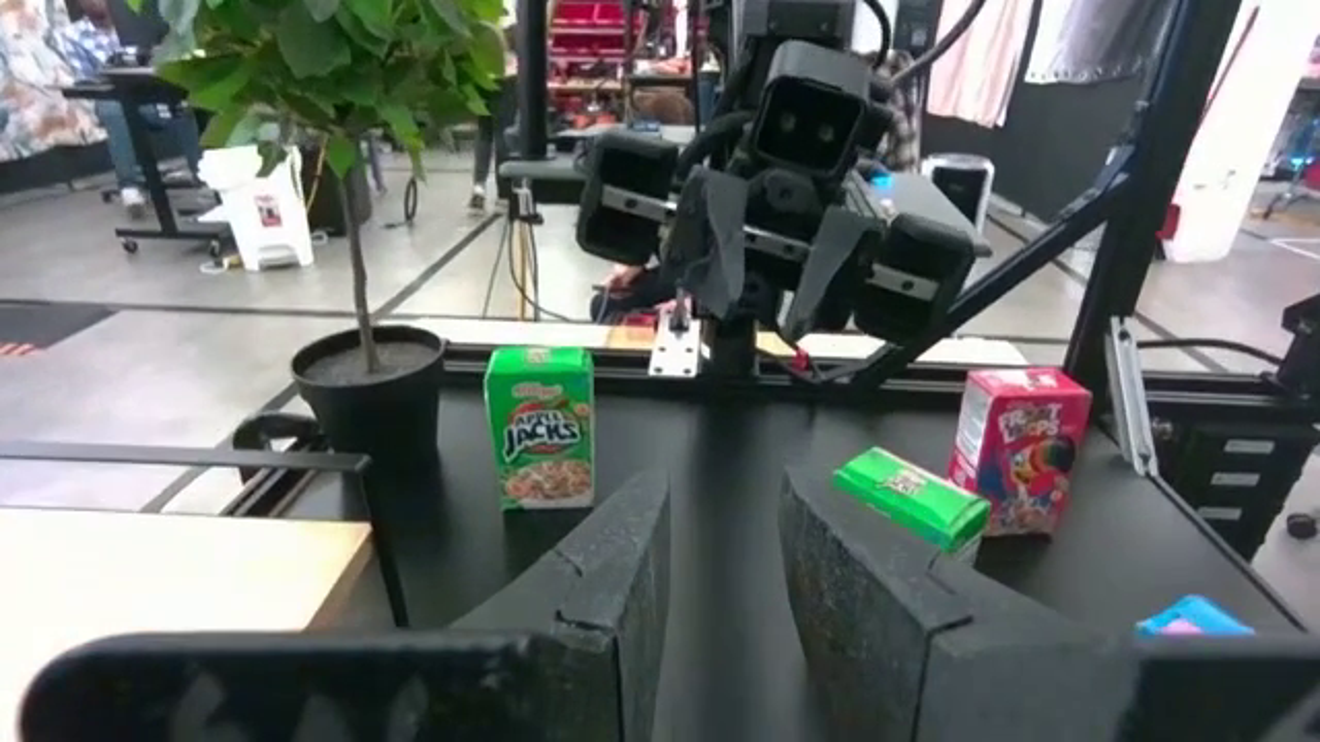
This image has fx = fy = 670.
Would pulling the red box located at x=1024, y=413 to the left bring it closer to the centre of the photo? Answer in JSON.
Answer:
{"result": "yes"}
Suppose the image is cut down the middle and the two halves trade places. Would the red box located at x=1024, y=413 then sit in the left-hand half? Answer in JSON.
Answer:
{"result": "yes"}
